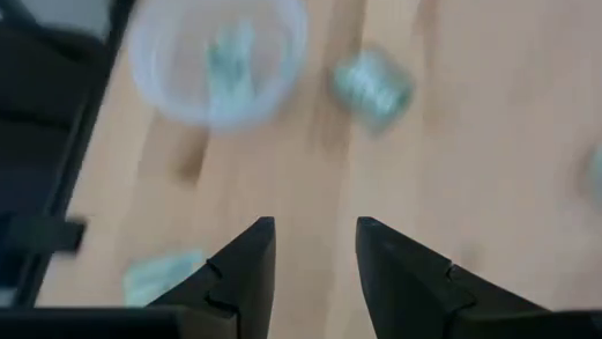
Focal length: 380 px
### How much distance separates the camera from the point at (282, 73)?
About 25 cm from the camera.

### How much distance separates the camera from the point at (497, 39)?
About 24 cm from the camera.

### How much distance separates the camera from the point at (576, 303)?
About 19 cm from the camera.

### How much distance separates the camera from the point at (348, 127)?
About 24 cm from the camera.

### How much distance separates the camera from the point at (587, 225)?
About 20 cm from the camera.

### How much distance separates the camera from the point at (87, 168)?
About 25 cm from the camera.

